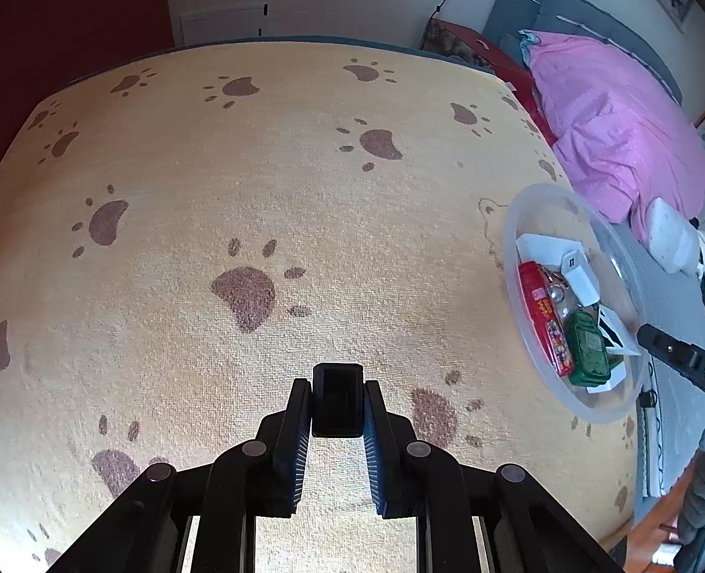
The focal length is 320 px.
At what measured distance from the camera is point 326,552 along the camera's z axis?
14.3 cm

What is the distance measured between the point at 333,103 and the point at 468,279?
21.7cm

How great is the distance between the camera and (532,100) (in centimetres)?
109.4

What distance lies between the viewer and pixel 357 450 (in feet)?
0.569

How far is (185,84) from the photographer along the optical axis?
269 millimetres

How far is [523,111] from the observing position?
1.244 ft

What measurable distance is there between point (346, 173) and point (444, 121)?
15.5cm

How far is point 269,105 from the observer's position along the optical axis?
269 mm

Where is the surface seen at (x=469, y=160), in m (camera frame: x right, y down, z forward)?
(0.120, -0.130, 0.290)

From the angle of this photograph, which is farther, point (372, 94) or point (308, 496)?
point (372, 94)

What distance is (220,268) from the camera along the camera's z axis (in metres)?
0.200

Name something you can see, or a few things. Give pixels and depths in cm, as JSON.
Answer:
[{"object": "small black block", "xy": [337, 400], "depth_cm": 10.9}, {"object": "paw-print cloth", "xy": [231, 190], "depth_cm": 22.4}]

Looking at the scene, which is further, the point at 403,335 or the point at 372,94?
the point at 372,94

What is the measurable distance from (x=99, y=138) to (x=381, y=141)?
0.975ft

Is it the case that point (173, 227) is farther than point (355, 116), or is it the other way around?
point (355, 116)

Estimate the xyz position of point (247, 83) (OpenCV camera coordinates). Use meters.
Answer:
(-0.111, -0.226, 0.280)

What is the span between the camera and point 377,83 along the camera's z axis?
31.6cm

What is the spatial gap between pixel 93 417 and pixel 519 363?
0.314m
